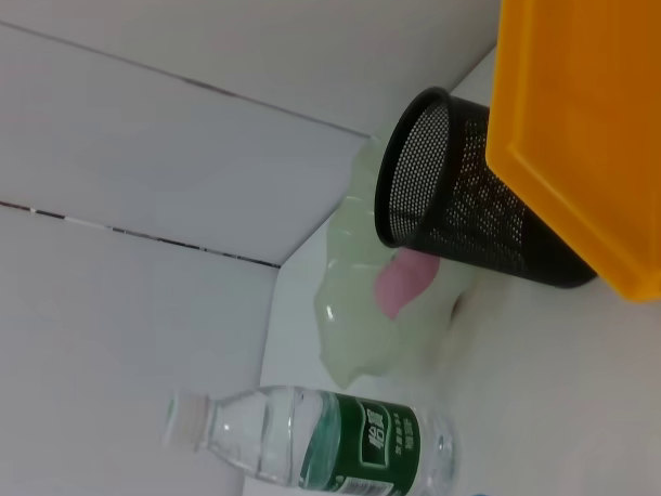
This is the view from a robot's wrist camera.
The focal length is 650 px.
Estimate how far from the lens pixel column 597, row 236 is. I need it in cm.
It's roughly 22.0 centimetres from the lens.

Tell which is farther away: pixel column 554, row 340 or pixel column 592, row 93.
Pixel column 554, row 340 is farther.

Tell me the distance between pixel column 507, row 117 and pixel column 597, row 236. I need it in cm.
It comes to 5.0 centimetres.

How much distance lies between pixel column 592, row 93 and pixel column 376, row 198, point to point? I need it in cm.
Roughly 15.1 centimetres.

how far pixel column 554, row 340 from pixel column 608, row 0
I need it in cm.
Around 18.1 centimetres.

